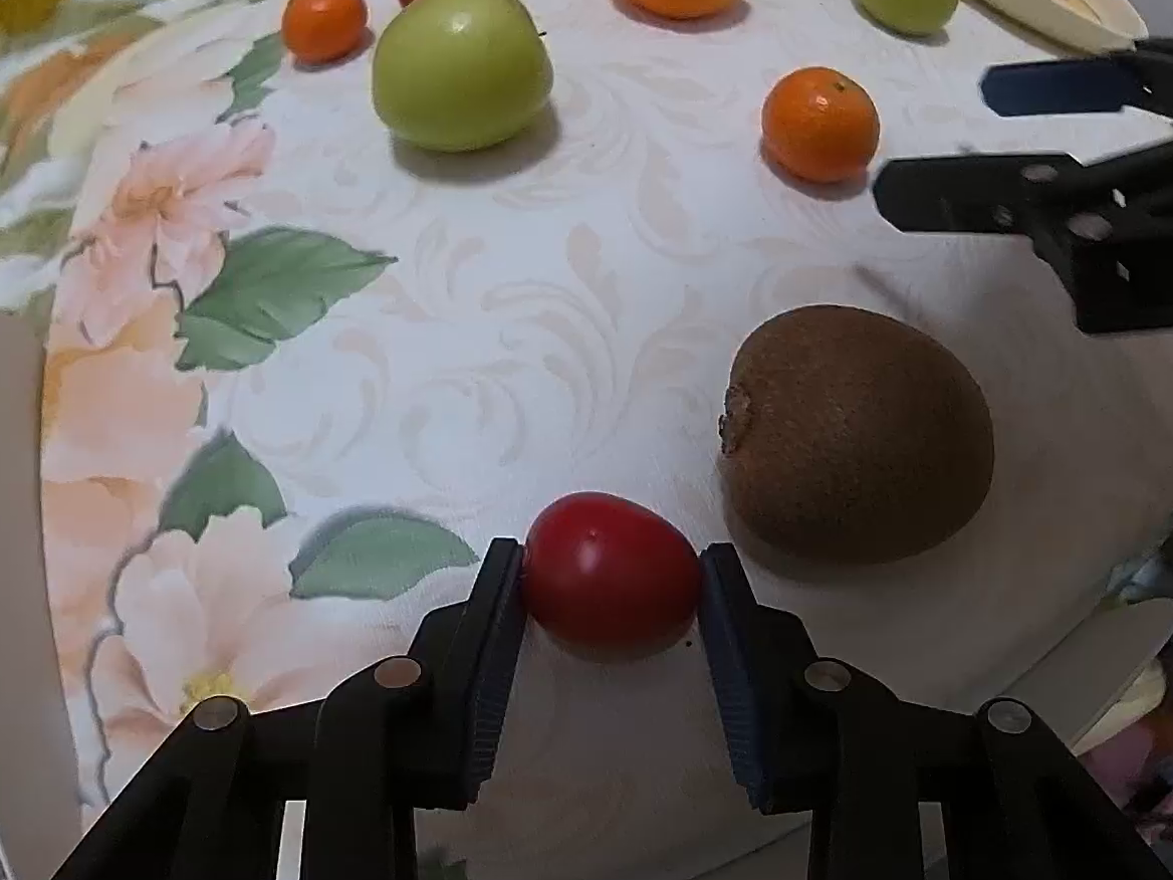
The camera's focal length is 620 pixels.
| the green fruit at (459, 64) depth from viewpoint | 14.4 cm |
| the small red tomato at (610, 577) grip opening | 3.2 cm |
| which nearer the small red tomato at (610, 577) or the small orange fruit at (822, 128) | the small red tomato |
